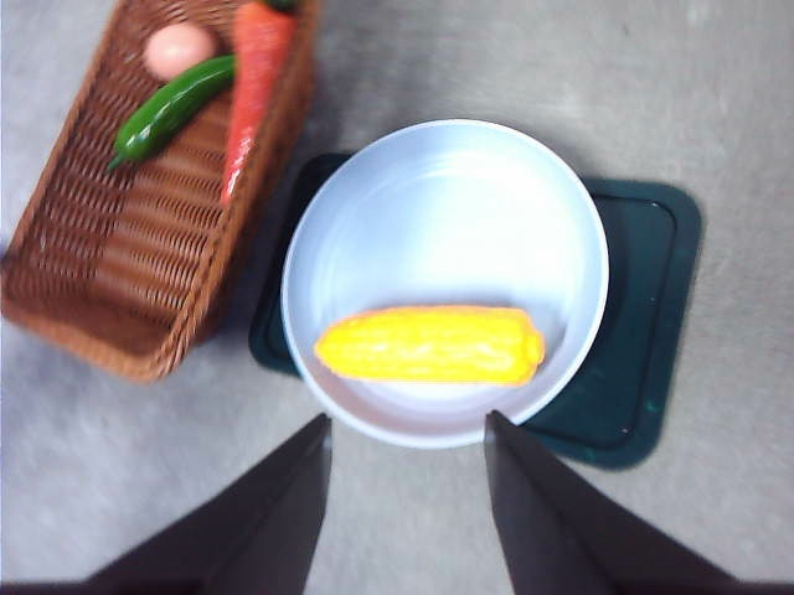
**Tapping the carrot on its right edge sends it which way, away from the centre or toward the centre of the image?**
away from the centre

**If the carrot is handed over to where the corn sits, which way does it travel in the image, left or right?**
right

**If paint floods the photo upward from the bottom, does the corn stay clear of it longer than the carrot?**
no

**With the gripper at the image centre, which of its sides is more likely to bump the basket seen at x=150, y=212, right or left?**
left

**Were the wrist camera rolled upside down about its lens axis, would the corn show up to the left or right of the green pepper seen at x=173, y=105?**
left

